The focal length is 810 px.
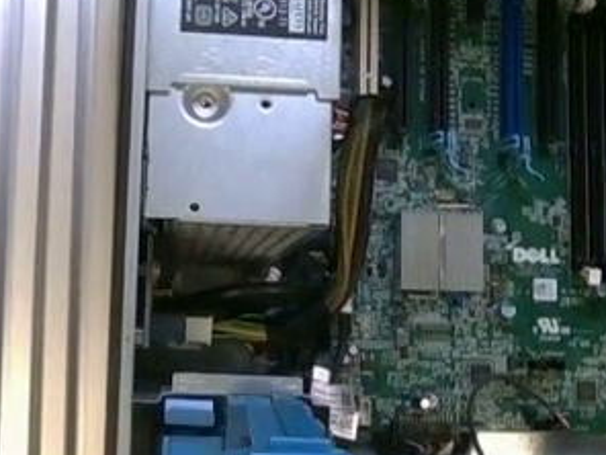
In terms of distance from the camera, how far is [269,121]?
0.274m

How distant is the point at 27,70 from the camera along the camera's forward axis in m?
0.429

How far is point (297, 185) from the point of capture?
27.2 cm

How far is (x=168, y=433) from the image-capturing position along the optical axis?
0.263 metres

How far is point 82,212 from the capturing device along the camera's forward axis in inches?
16.67

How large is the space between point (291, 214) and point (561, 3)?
0.876 feet

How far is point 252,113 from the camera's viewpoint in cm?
27.3

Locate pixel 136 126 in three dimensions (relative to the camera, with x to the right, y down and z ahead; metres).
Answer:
(-0.055, -0.033, 0.262)

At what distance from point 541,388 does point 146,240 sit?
247 millimetres

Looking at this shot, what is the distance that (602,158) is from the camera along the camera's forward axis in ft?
1.476

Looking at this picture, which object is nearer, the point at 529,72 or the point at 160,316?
the point at 160,316

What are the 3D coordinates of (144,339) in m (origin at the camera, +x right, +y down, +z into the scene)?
(-0.055, 0.039, 0.274)

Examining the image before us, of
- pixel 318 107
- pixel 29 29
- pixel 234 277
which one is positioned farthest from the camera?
pixel 29 29

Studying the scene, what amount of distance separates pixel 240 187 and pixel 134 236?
0.039 meters

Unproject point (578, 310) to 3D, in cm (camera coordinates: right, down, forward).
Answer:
(14.5, 4.4, 43.9)

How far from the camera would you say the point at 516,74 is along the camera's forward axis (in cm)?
44.7

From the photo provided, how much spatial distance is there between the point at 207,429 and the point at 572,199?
0.864ft

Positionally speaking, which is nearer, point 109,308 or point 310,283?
point 310,283

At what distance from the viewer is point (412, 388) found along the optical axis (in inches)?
16.47

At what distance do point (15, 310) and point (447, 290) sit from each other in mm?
225

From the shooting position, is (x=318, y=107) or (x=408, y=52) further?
(x=408, y=52)

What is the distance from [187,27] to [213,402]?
126mm

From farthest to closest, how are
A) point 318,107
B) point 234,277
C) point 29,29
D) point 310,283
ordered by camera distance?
1. point 29,29
2. point 234,277
3. point 310,283
4. point 318,107
